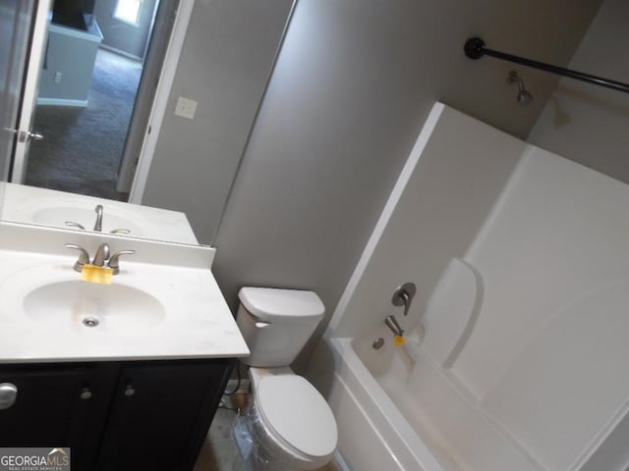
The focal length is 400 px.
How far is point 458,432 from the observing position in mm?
2096

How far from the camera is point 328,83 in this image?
155cm

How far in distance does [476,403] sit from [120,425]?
1.71m

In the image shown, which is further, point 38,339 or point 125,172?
point 125,172

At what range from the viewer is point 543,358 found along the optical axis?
6.35ft

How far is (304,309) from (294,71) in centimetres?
98

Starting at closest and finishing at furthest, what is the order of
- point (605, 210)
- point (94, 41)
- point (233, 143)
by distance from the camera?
point (94, 41), point (233, 143), point (605, 210)

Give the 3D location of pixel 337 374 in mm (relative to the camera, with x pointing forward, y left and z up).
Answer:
(2014, -116, -698)

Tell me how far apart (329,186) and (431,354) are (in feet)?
4.03

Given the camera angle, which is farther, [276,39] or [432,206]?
[432,206]

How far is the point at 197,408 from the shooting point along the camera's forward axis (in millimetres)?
1344

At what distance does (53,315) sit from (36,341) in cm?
26

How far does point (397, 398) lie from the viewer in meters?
2.31

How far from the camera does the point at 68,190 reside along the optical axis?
53.5 inches

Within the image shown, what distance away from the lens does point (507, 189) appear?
217cm

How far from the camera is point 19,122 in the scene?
1181mm

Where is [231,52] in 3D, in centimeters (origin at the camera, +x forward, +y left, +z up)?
(138, 29, 63)

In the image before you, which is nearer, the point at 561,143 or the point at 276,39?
the point at 276,39

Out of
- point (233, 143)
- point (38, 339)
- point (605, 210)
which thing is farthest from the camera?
point (605, 210)

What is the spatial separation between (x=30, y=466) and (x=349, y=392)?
1272 millimetres

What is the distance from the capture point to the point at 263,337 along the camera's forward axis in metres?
1.70

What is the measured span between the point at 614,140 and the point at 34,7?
232 centimetres

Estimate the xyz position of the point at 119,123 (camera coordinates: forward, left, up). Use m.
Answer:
(1.35, 0.66, 0.38)
